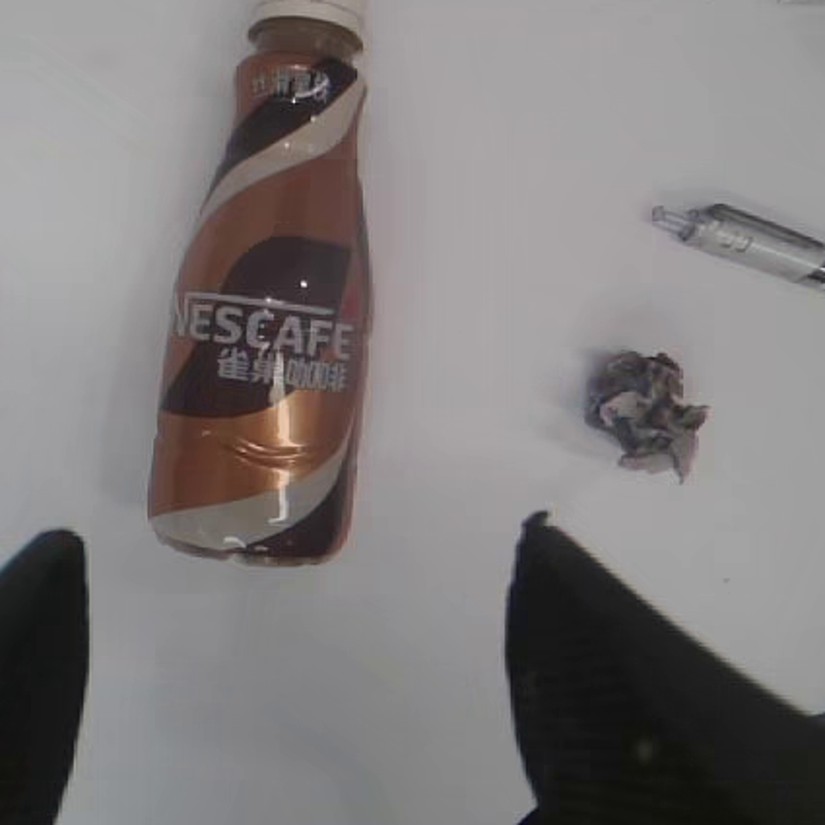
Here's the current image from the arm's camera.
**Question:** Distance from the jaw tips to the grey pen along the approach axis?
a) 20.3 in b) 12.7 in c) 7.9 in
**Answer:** c

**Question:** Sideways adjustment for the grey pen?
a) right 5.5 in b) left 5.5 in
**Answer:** a

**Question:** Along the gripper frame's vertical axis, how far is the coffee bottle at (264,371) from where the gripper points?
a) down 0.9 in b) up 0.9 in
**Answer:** a

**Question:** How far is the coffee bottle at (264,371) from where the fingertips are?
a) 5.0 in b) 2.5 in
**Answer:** a

